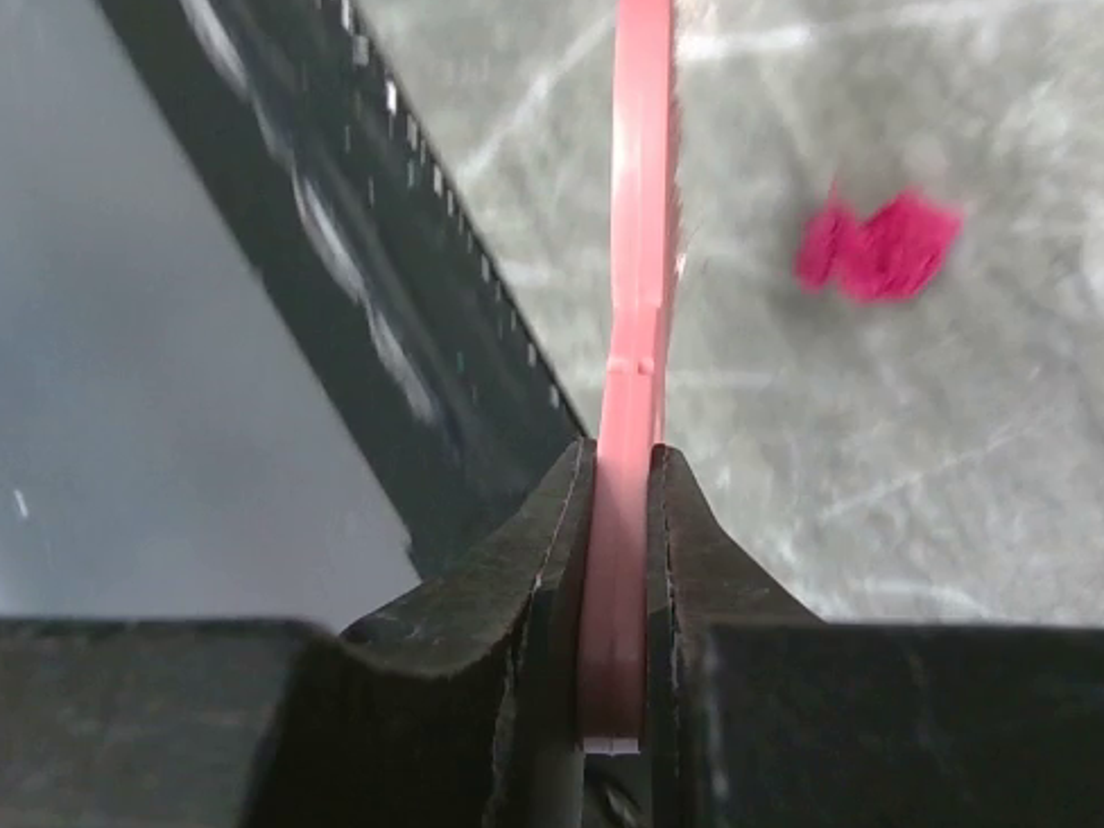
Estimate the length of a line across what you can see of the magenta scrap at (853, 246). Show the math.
Actual size ≈ 5.3 cm
Edges: (799, 246), (951, 246)
Size in pixels = 951 − 799 = 152 px
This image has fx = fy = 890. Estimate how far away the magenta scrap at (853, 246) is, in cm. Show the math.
Distance = focal length × actual size ÷ size in pixels = 890 × 5.3 ÷ 152 = 31.0 cm
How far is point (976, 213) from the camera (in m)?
0.304
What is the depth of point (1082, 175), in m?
0.289
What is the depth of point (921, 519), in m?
0.347
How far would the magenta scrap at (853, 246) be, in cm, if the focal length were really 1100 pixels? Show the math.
Distance = focal length × actual size ÷ size in pixels = 1100 × 5.3 ÷ 152 = 38.4 cm
